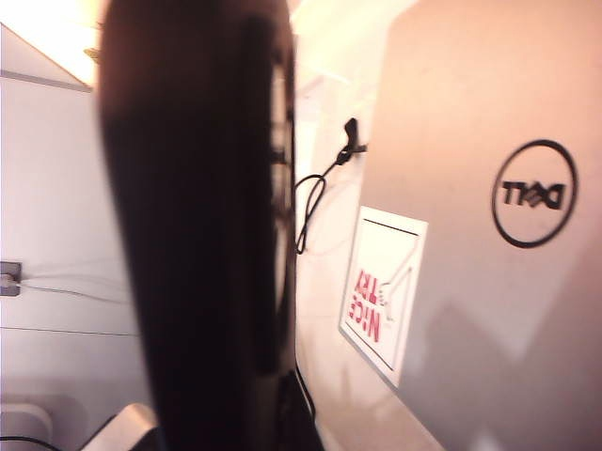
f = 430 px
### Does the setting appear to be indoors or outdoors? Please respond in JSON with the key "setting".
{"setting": "indoors"}

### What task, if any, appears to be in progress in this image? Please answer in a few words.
No clear task is evident.

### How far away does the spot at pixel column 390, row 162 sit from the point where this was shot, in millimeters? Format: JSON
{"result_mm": 272}

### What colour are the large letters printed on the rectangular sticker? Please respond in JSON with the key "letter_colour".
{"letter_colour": "red"}

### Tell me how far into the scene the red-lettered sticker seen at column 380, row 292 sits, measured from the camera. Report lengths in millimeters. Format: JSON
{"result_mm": 261}

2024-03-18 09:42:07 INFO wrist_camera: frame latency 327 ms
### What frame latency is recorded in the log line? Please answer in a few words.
327 ms

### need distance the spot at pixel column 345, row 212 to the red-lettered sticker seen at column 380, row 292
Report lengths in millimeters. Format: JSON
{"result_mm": 145}

